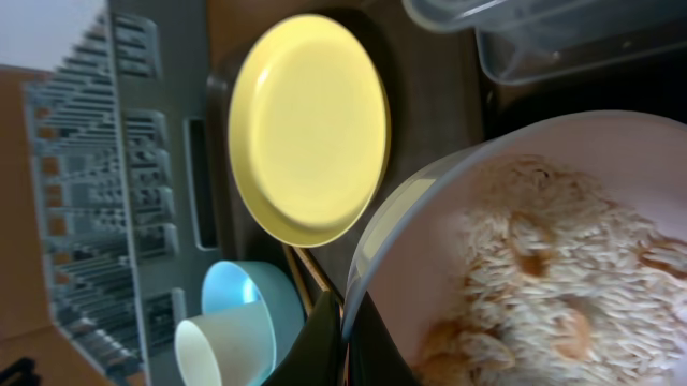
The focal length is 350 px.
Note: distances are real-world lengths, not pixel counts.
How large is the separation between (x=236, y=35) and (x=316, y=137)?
16.3 centimetres

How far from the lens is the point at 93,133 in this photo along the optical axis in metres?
0.60

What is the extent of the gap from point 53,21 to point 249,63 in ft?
1.87

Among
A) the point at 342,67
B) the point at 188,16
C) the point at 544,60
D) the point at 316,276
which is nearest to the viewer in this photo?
the point at 544,60

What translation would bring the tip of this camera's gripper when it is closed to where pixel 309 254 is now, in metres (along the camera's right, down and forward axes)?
(-0.027, 0.023, 0.221)

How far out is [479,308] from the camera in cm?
13.0

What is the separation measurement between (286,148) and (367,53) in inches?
4.47

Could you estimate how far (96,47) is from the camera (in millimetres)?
439

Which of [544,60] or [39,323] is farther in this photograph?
[39,323]

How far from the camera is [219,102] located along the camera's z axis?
1.270ft

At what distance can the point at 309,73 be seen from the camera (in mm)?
291

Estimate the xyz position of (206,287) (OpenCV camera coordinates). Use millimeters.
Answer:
(-135, 98, 352)

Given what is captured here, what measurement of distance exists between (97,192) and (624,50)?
0.79 metres

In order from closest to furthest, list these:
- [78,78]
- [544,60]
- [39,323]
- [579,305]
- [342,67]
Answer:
[579,305] < [544,60] < [342,67] < [78,78] < [39,323]

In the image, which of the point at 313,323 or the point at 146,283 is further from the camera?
the point at 146,283

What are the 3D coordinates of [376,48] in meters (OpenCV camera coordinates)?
(0.026, -0.103, 0.251)

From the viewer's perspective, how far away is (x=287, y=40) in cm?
28.9

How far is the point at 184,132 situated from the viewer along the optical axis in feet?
1.25

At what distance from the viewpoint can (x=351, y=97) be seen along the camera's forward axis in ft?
0.87

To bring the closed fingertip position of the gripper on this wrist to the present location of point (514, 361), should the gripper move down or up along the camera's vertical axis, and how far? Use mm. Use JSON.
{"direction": "down", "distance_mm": 27}

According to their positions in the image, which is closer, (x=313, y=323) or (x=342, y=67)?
(x=313, y=323)

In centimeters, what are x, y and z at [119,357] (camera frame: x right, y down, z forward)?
(-30.8, 23.2, 48.1)

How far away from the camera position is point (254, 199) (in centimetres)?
33.8

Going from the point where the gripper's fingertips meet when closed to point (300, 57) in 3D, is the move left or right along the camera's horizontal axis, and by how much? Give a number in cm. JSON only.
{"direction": "left", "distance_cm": 3.4}

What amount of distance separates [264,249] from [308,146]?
12.5cm

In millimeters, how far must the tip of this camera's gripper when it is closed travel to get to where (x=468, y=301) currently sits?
61

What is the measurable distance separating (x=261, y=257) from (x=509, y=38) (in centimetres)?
29.2
